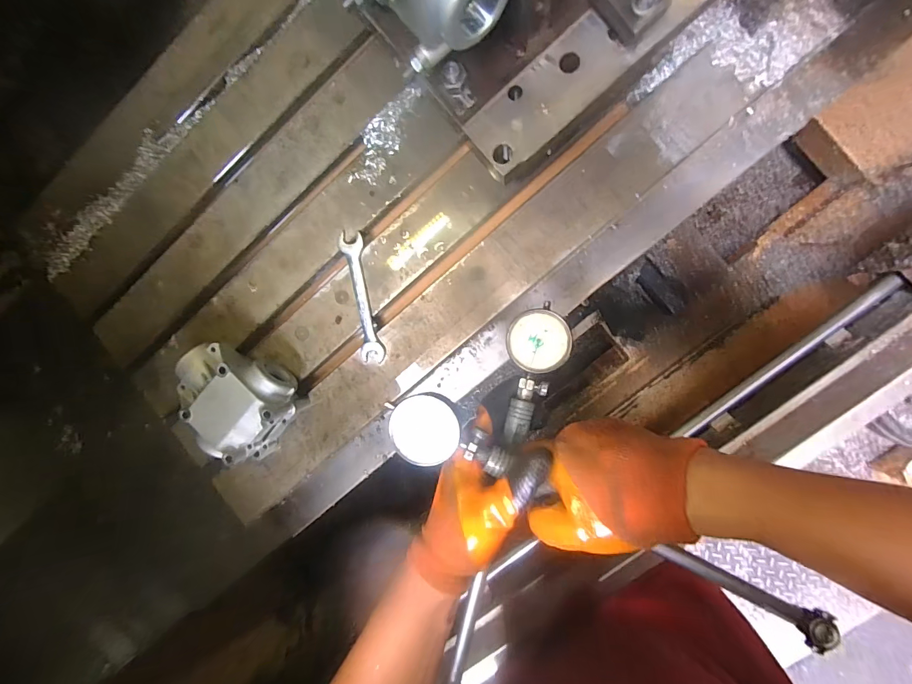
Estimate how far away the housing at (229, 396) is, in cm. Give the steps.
Opposite edges: (179, 405), (299, 405)
True size across the view ~ 16.3 cm
Apparent size = 299 - 179 = 120 px
Focal length ~ 390 px
Depth = focal length * true size / apparent size = 390 * 16.3 / 120 = 53.0 cm
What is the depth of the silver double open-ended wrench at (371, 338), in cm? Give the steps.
Opposite edges: (345, 231), (372, 366)
True size across the view ~ 18.9 cm
Apparent size = sqrt((372 - 345)**2 + (366 - 231)**2) = 138 px
Depth = focal length * true size / apparent size = 390 * 18.9 / 138 = 53.4 cm
